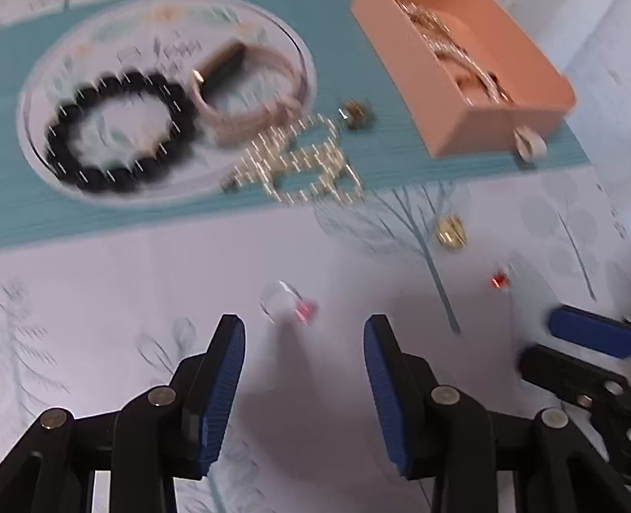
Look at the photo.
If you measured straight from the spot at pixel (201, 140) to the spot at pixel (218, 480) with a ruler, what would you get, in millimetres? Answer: 171mm
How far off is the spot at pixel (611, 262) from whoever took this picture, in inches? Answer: 8.8in
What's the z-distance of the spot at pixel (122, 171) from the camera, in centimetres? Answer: 16.5cm
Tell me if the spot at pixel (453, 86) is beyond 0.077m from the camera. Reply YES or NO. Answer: YES
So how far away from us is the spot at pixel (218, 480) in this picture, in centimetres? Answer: 13.5cm
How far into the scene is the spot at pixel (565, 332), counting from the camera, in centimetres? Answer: 17.1cm
